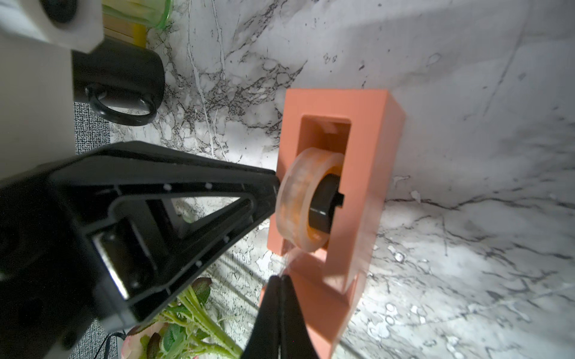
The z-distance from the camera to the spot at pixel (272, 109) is 17.6 cm.
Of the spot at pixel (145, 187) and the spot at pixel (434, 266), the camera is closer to the spot at pixel (145, 187).
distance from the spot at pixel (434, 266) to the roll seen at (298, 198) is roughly 9.3 cm
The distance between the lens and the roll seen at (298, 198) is 8.5 cm.
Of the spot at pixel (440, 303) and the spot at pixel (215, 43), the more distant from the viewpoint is the spot at pixel (215, 43).
